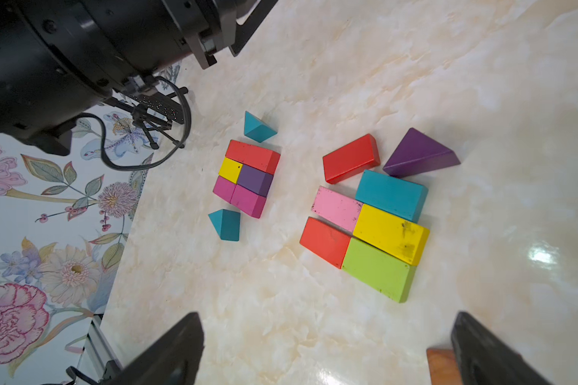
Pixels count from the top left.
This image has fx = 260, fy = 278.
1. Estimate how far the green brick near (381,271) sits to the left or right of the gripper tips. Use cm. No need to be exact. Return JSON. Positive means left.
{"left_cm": -5}
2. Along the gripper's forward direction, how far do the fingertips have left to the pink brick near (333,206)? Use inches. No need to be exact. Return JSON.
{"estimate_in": 7}
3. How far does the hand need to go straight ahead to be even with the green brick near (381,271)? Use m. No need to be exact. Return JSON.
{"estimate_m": 0.10}
